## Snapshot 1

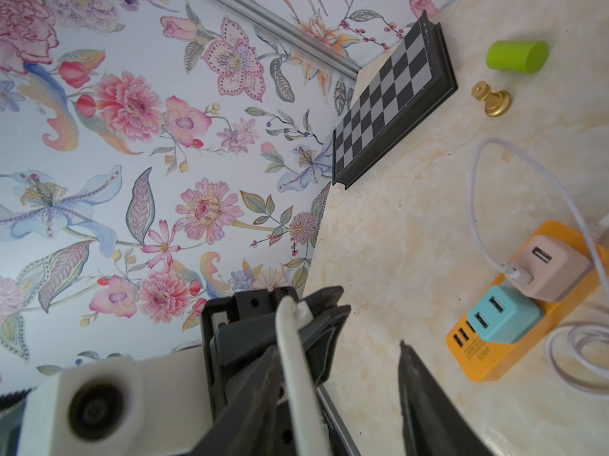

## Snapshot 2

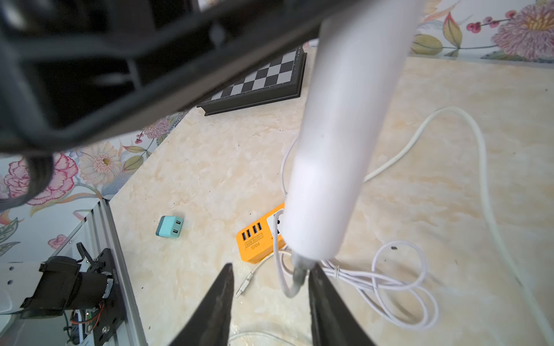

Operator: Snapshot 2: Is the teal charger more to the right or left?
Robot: left
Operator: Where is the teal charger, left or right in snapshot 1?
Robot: right
